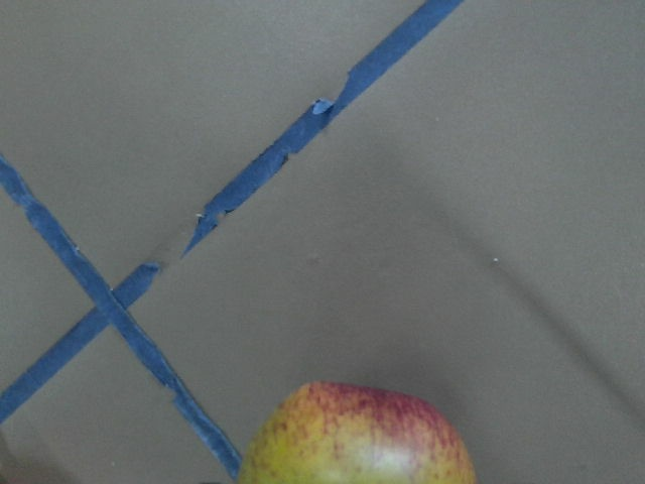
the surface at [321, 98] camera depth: 19 cm
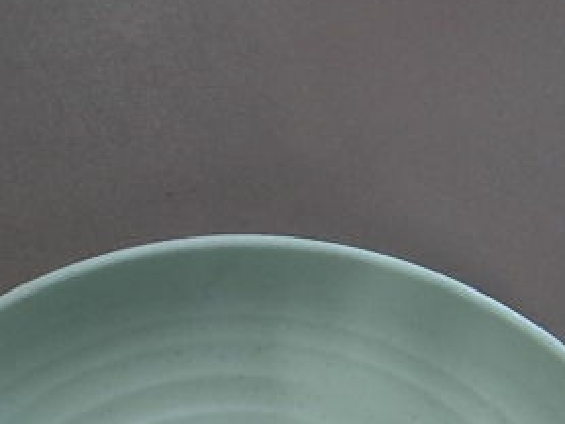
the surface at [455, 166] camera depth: 25 cm
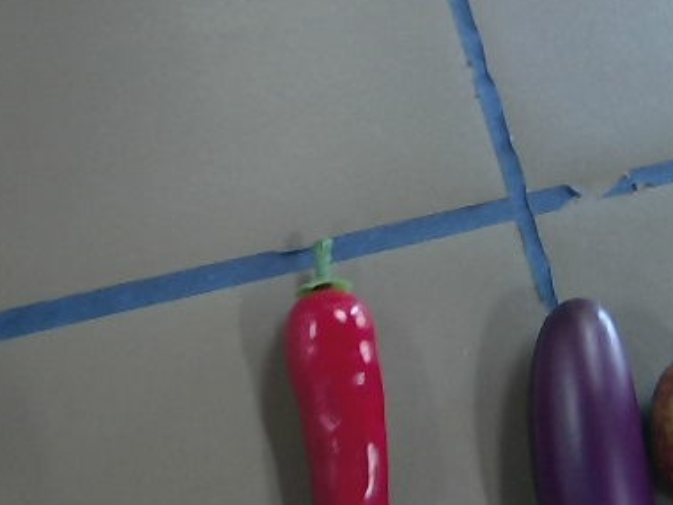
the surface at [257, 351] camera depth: 30 cm
